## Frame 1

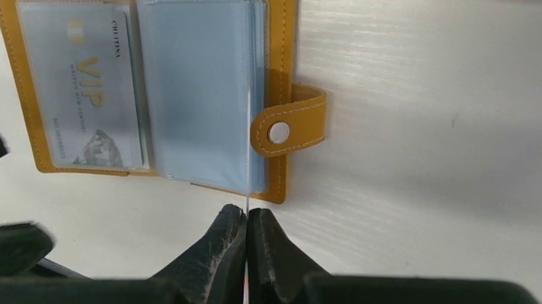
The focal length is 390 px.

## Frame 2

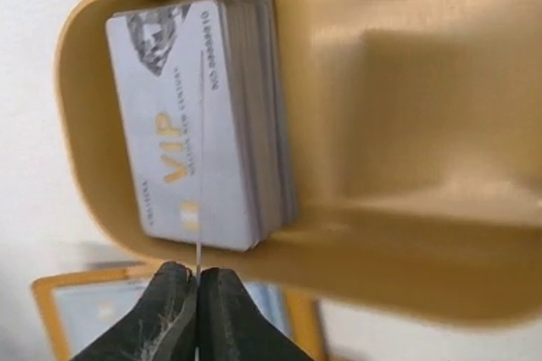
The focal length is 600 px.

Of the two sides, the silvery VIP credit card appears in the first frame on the left.
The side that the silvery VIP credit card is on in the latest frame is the left.
